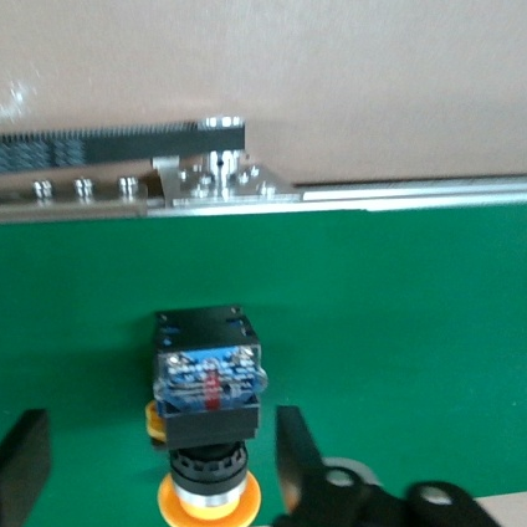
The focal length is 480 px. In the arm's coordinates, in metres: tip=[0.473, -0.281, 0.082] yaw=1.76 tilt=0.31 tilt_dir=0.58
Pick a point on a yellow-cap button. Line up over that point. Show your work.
Yellow-cap button: at (209, 377)
Going straight down, the gripper lands at: (163, 426)
Offset right in the image: about 0.016 m
Offset up in the image: about 0.022 m
Image right, in the arm's axes = (cos(yaw), sin(yaw)) = (cos(1.76), sin(1.76)) = (-0.188, 0.982)
Image up, in the arm's axes = (-sin(yaw), cos(yaw)) = (-0.982, -0.188)
Move = offset right * image right + offset up * image up = 0.016 * (-0.188, 0.982) + 0.022 * (-0.982, -0.188) = (-0.025, 0.012) m
Target = tip + move = (0.473, -0.281) + (-0.025, 0.012) = (0.448, -0.269) m
Length of the move = sqrt((-0.025)^2 + 0.012^2) = 0.028 m
Lined up before moving (within 0.02 m)? 0.028 >= 0.02, so no
